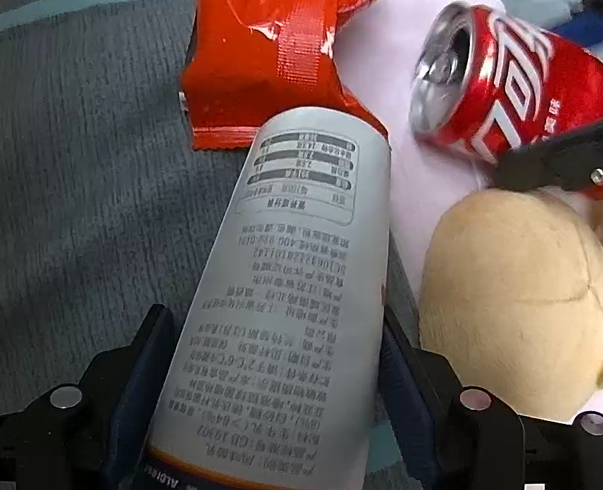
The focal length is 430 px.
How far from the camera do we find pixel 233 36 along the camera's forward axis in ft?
0.388

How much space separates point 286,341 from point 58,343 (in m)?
0.077

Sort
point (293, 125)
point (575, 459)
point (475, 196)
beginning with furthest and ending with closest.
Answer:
point (475, 196), point (293, 125), point (575, 459)

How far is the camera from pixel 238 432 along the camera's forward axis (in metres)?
0.077

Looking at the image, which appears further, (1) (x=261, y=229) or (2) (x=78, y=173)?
(2) (x=78, y=173)

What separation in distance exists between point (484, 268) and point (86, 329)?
12.7cm

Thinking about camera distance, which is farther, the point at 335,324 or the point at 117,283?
the point at 117,283

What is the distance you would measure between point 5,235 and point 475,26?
173 mm

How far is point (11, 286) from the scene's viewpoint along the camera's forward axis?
11.4 centimetres

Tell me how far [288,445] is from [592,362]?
0.387 feet

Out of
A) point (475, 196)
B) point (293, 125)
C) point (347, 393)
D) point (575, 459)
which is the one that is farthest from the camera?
point (475, 196)

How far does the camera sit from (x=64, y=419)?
67 millimetres

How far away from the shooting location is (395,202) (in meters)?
0.158

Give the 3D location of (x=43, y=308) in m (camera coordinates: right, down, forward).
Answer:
(-0.079, 0.021, 0.116)

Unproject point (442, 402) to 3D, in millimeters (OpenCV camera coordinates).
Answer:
(29, 32, 81)

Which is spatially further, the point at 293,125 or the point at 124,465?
the point at 293,125

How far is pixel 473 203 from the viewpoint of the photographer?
14.7 centimetres

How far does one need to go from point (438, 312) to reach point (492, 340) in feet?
0.069

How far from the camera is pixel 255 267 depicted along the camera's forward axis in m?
0.095

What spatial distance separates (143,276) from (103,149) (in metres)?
0.046

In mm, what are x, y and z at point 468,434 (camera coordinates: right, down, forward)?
(32, 36, 73)

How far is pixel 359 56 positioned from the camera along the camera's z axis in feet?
0.573

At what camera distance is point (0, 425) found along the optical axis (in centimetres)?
6.7
